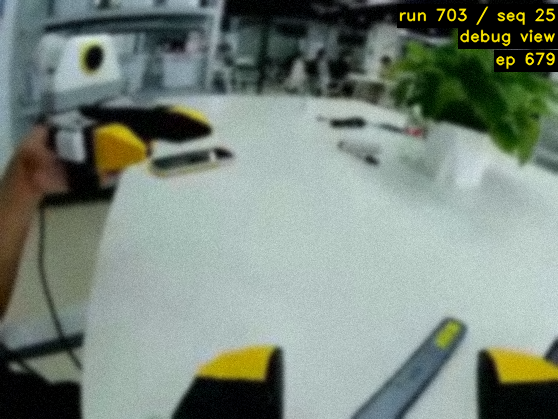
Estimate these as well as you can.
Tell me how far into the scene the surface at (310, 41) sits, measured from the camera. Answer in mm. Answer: 5454
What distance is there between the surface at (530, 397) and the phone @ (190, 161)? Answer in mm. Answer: 610
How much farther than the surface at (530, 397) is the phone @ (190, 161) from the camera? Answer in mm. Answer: 547
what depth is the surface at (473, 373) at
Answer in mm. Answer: 205
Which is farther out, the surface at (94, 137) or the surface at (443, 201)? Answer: surface at (443, 201)
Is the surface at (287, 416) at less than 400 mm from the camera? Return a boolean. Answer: true
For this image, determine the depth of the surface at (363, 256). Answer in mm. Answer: 368
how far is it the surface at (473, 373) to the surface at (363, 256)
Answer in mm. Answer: 188
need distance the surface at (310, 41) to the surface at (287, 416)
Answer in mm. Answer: 6180
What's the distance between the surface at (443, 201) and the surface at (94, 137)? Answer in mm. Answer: 534
